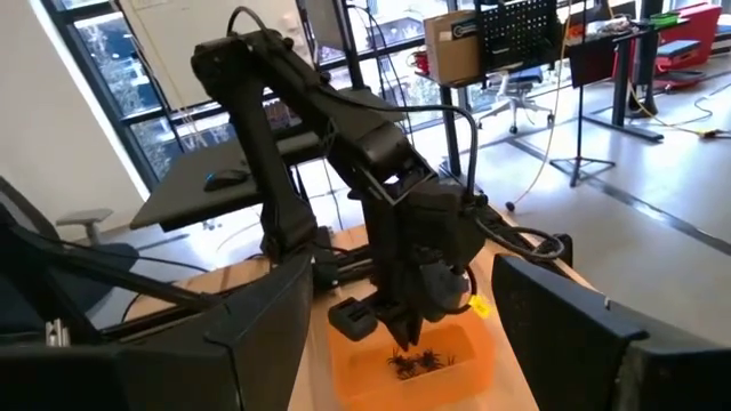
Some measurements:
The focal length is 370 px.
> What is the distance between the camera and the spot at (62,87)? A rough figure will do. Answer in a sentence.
Looking through the camera, the spot at (62,87) is about 286 centimetres away.
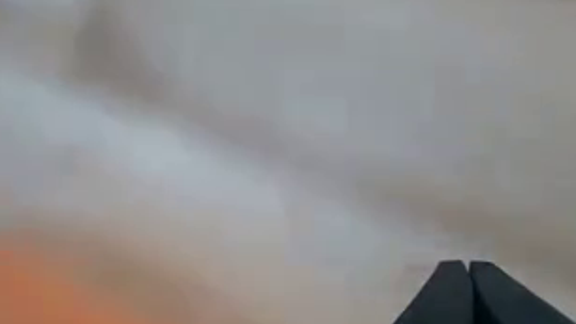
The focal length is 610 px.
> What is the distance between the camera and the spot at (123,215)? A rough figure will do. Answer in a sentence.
Looking through the camera, the spot at (123,215) is about 19 centimetres away.
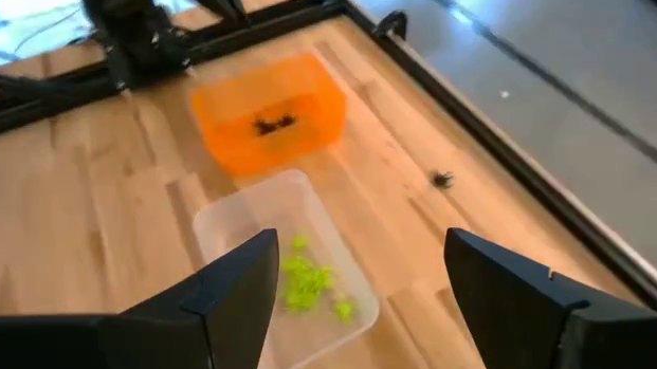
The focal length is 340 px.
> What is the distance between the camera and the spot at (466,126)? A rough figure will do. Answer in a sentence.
Looking through the camera, the spot at (466,126) is about 49 centimetres away.
